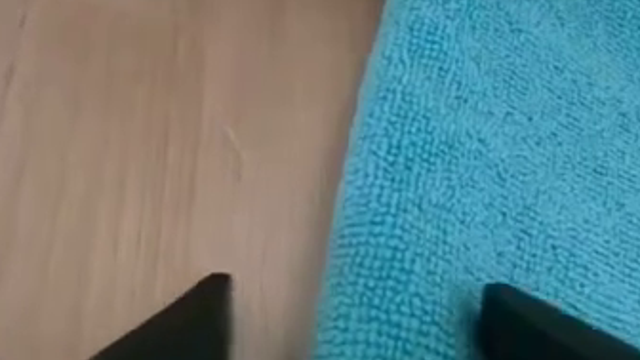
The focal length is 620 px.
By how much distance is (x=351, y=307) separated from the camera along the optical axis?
10.3 cm

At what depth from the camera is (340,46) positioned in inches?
5.81

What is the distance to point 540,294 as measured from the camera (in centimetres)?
12.0

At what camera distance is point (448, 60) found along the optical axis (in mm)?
149

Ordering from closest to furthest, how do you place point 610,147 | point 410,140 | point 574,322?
1. point 574,322
2. point 410,140
3. point 610,147

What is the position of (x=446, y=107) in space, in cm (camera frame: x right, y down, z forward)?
(2.8, -1.6, 14.0)

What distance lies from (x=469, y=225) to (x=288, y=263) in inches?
1.42

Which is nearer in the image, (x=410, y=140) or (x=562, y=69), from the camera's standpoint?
(x=410, y=140)

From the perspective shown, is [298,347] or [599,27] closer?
[298,347]

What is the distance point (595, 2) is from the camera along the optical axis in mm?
178

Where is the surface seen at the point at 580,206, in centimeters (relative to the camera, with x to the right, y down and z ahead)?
(5.7, 0.6, 13.6)

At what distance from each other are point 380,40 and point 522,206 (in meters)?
0.049

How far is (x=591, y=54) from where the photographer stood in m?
0.167

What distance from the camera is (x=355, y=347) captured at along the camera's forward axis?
100mm

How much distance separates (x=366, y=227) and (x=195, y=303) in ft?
0.113

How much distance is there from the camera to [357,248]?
110 millimetres

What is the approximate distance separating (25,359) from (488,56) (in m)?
0.122

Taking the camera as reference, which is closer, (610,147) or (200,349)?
(200,349)

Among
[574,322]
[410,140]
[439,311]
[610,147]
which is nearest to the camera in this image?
[574,322]

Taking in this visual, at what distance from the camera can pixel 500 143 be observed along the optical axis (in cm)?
13.9

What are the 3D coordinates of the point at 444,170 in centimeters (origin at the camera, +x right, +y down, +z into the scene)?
(2.6, -0.2, 12.8)

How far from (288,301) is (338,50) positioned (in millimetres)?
63

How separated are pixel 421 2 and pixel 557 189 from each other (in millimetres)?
56
